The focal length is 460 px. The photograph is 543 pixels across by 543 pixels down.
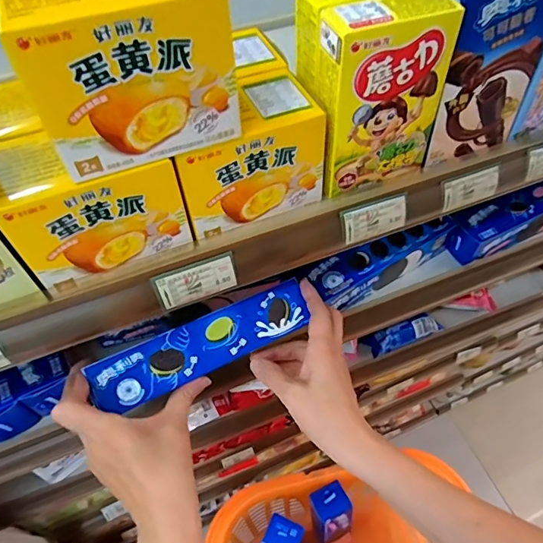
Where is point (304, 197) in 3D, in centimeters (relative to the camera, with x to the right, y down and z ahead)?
(2.7, -5.8, 36.5)

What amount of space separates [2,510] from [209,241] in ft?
1.662

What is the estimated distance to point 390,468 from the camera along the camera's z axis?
1.164ft

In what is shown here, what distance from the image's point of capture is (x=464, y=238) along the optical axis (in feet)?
1.827

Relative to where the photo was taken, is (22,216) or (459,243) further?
(459,243)

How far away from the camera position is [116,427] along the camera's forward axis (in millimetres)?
350

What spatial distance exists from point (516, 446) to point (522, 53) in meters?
1.869

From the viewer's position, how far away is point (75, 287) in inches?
13.10

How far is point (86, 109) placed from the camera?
249 millimetres

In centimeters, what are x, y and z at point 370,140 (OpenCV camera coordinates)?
(7.4, -9.7, 34.4)

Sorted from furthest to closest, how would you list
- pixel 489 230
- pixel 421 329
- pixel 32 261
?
pixel 421 329
pixel 489 230
pixel 32 261

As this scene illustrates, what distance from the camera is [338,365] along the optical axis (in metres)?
0.394

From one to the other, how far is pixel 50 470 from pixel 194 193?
0.458 metres

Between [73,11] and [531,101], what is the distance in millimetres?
349

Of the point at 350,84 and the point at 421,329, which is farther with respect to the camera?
the point at 421,329

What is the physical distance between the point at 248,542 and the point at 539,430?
1.487 meters

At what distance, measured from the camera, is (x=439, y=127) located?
1.197 ft

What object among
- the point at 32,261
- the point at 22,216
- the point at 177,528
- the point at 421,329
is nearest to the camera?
the point at 22,216

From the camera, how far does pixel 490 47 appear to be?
32.5 cm

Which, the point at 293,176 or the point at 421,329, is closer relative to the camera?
the point at 293,176

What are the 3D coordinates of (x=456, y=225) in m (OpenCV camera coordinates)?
(0.230, -0.057, 0.558)

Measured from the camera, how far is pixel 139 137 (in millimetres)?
271

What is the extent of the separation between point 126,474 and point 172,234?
0.185 meters
